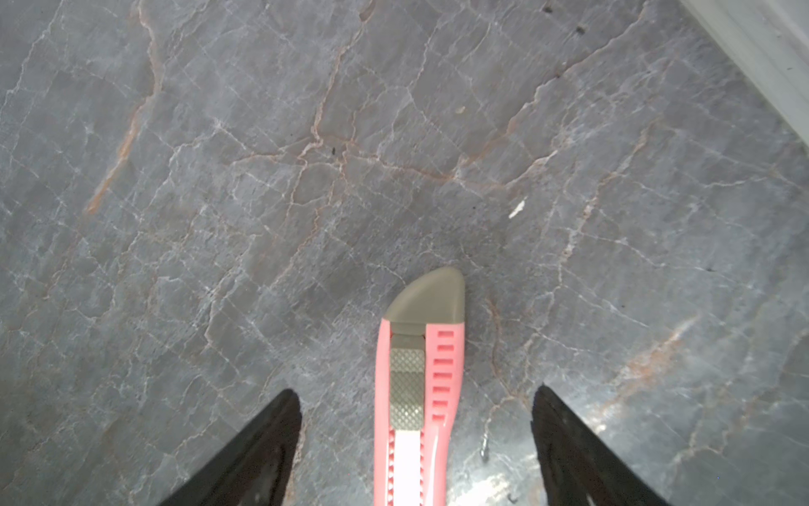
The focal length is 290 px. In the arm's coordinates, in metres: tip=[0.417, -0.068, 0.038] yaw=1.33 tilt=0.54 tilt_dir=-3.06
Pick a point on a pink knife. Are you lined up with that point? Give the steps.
Pink knife: at (420, 359)
Spot straight below the gripper: (417, 391)
Offset right in the image ~ 0.000 m
Offset up in the image ~ 0.011 m
Image right, in the arm's axes = (cos(yaw), sin(yaw)) = (cos(1.33), sin(1.33)) = (0.238, 0.971)
Image up, in the arm's axes = (-sin(yaw), cos(yaw)) = (-0.971, 0.238)
Move = offset right * image right + offset up * image up = 0.000 * (0.238, 0.971) + 0.011 * (-0.971, 0.238) = (-0.011, 0.003) m
Target = tip + move = (0.417, -0.068) + (-0.011, 0.003) = (0.406, -0.065) m
Distance to move = sqrt((-0.011)**2 + 0.003**2) = 0.011 m
Lined up (within 0.02 m)? 0.011 < 0.02, so yes
